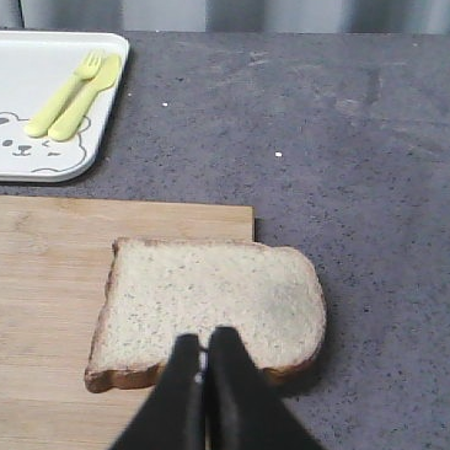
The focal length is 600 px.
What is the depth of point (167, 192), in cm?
50.5
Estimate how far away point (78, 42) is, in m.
0.694
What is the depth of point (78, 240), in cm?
44.0
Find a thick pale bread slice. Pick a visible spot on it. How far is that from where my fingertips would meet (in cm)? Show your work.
Where the fingertips would meet: at (217, 376), depth ≈ 11.7 cm
Thick pale bread slice: at (169, 289), depth ≈ 38.5 cm
Forward = object depth - fingertip depth = 38.5 - 11.7 = 26.8 cm
Right of the fingertips ≈ -2.4 cm
Down from the fingertips ≈ 1.8 cm
Total distance = √(forward² + right² + down²) = √(26.8² + (-2.4)² + 1.8²) = 27.0 cm
